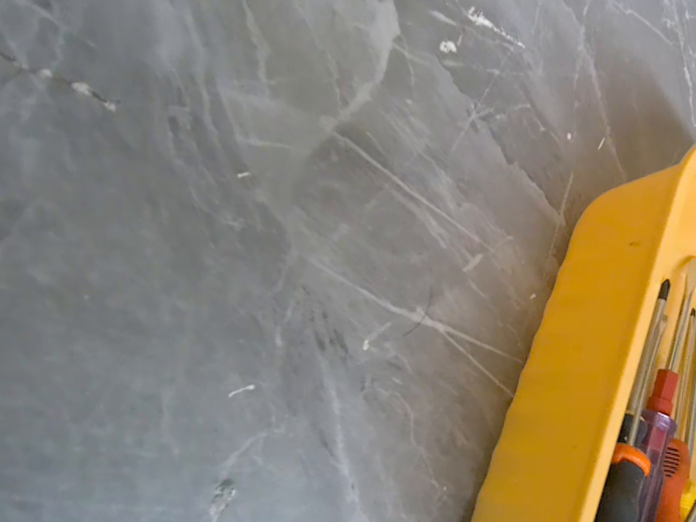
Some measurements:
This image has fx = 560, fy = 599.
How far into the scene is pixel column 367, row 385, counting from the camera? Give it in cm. About 18.9 cm.
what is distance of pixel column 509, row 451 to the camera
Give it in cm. Approximately 19.3 cm.
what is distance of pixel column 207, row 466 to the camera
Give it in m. It's 0.166 m away.
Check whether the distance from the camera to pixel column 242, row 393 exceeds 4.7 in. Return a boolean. True
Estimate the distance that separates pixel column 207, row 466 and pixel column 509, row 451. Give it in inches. About 3.9 in, straight-line.
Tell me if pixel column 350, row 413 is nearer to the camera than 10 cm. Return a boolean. False
